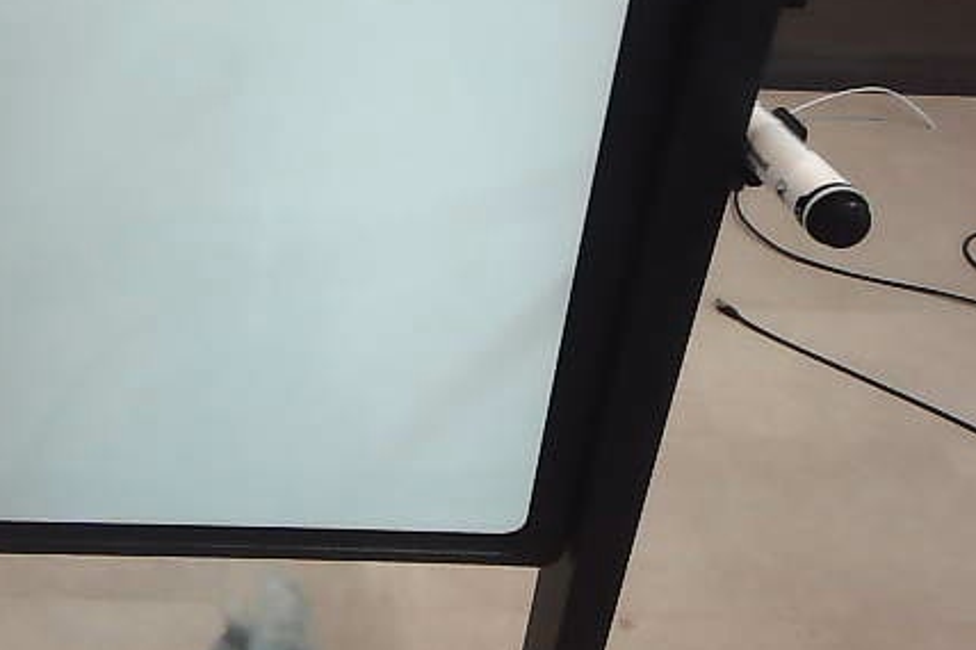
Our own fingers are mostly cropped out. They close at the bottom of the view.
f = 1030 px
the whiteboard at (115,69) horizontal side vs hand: left
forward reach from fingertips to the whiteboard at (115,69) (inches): 8
